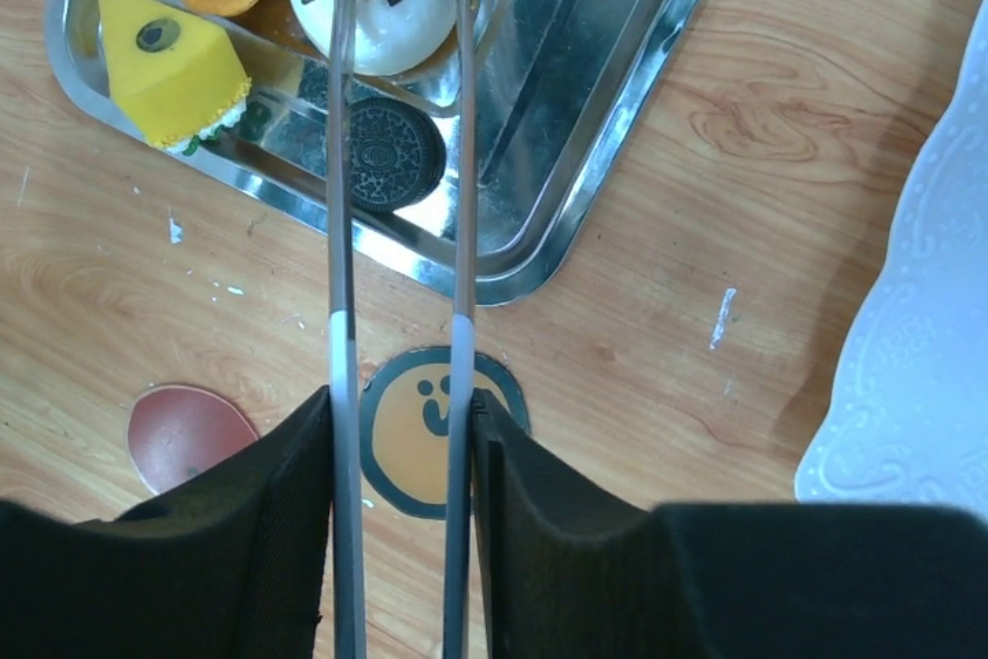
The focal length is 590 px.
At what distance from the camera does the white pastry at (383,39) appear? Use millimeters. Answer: 214 mm
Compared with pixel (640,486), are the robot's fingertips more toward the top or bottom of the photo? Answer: top
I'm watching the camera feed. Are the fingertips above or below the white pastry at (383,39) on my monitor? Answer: below
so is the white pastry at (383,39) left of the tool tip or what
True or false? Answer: true
